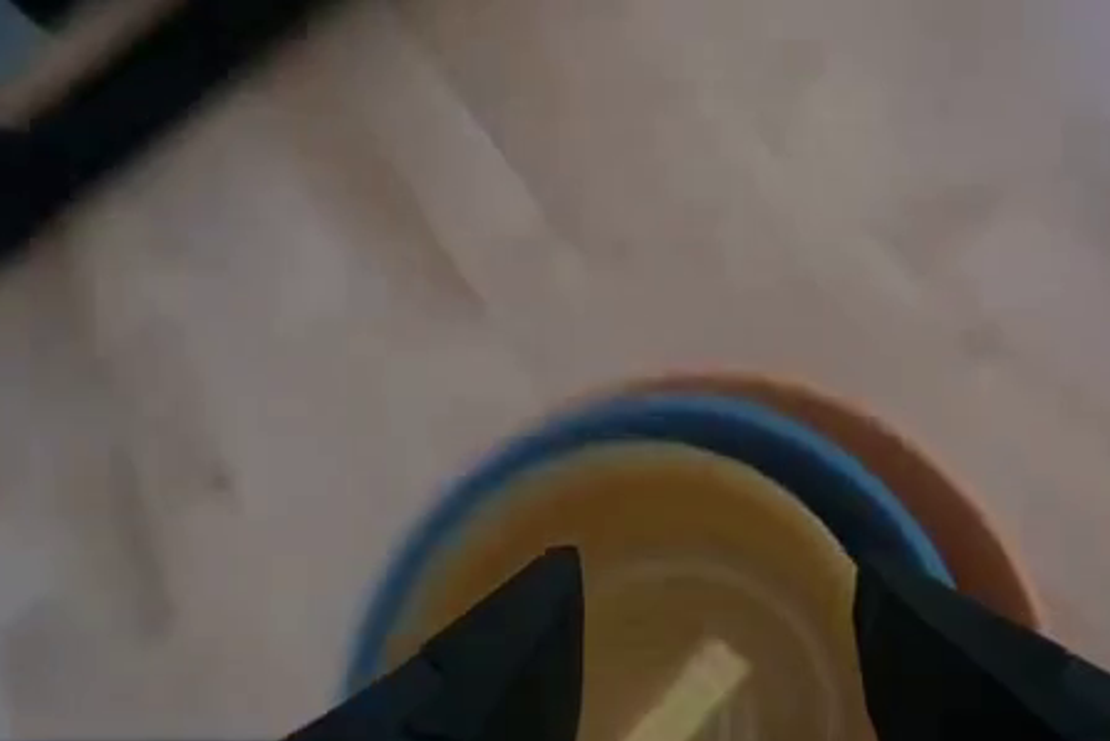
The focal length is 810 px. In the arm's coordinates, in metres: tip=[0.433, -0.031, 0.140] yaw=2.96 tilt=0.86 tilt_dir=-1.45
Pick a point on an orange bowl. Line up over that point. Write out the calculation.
Orange bowl: at (977, 539)
Going straight down, the gripper lands at: (832, 716)
Offset right in the picture ≈ 0.041 m
Offset up in the picture ≈ 0.025 m
Picture right, in the arm's axes = (cos(yaw), sin(yaw)) = (cos(2.96), sin(2.96)) = (-0.984, 0.181)
Picture up, in the arm's axes = (-sin(yaw), cos(yaw)) = (-0.181, -0.984)
Move = offset right · picture right + offset up · picture up = 0.041 · (-0.984, 0.181) + 0.025 · (-0.181, -0.984) = (-0.045, -0.017) m
New position = tip + move = (0.433, -0.031) + (-0.045, -0.017) = (0.388, -0.048) m
Length of the move = √((-0.045)² + (-0.017)²) = 0.048 m
Lined up already (within 0.02 m)? 0.048 ≥ 0.02, so no
